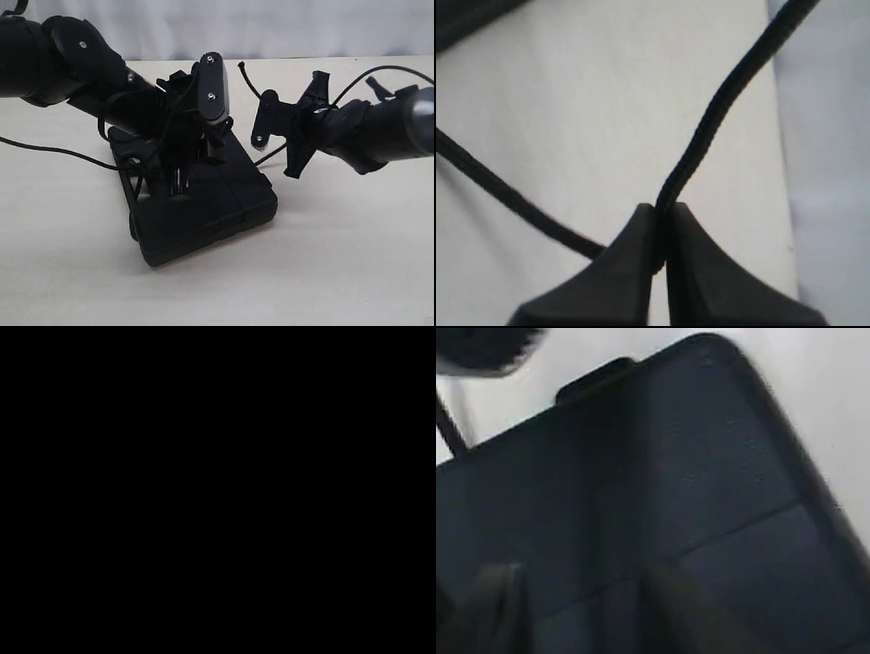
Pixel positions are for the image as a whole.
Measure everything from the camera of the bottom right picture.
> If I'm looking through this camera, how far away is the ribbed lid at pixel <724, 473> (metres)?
0.218 metres
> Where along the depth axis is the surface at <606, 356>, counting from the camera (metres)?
0.294 metres
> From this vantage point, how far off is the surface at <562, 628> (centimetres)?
21.6 centimetres
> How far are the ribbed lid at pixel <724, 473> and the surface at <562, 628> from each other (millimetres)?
67 millimetres
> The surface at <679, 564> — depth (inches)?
8.4 inches
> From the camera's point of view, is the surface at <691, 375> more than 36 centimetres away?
no
